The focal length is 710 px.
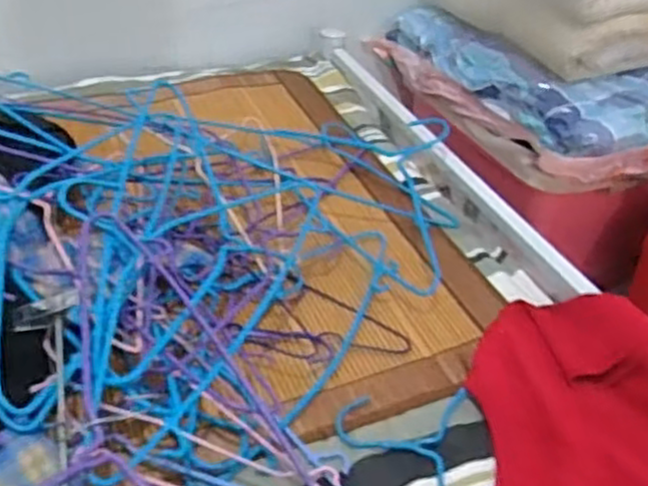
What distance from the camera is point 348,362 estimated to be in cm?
79.1

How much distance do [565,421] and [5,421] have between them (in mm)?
506

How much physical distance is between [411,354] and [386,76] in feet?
3.32

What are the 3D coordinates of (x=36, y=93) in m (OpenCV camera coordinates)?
(-0.408, -0.215, 1.045)

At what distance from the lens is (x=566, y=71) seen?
4.124 feet

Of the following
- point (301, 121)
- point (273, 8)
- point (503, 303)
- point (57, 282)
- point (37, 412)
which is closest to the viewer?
point (37, 412)

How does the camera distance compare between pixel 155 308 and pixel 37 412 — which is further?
pixel 155 308

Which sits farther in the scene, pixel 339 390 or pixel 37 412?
pixel 339 390

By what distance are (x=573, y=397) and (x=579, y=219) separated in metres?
0.74

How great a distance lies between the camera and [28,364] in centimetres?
67.3

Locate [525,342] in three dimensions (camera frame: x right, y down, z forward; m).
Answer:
(0.231, 0.113, 0.800)

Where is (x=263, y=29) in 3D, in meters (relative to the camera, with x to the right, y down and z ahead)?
(-0.122, -0.444, 1.466)

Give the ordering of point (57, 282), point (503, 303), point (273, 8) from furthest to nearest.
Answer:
point (273, 8), point (503, 303), point (57, 282)

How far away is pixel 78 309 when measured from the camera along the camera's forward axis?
0.67 meters

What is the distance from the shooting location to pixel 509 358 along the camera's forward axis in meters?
0.78

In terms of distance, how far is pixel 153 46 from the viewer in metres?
1.38

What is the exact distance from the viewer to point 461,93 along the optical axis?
141.7 cm

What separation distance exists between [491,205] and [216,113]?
52.4 cm

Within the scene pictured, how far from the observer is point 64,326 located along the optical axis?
66.6 cm

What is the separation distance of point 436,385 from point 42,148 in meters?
0.56

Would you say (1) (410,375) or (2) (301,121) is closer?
(1) (410,375)

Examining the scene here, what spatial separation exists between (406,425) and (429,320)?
0.511 feet

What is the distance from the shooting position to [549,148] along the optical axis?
1179 millimetres
